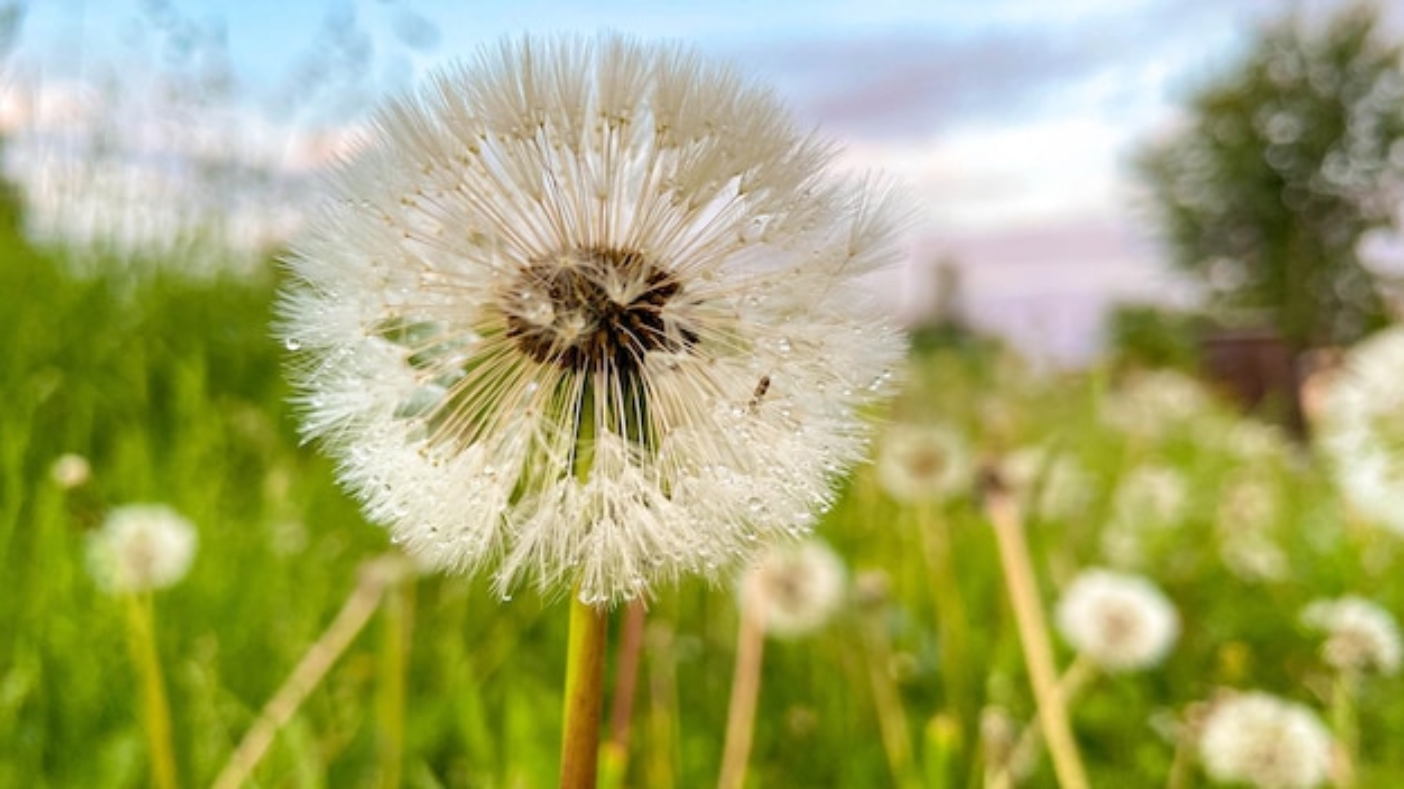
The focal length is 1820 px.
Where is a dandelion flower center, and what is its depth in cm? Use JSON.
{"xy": [593, 310], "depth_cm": 13.9}
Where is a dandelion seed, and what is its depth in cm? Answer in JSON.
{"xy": [590, 319], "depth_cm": 13.9}
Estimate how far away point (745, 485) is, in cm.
13.9
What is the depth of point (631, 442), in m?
0.142
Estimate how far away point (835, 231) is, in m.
0.144
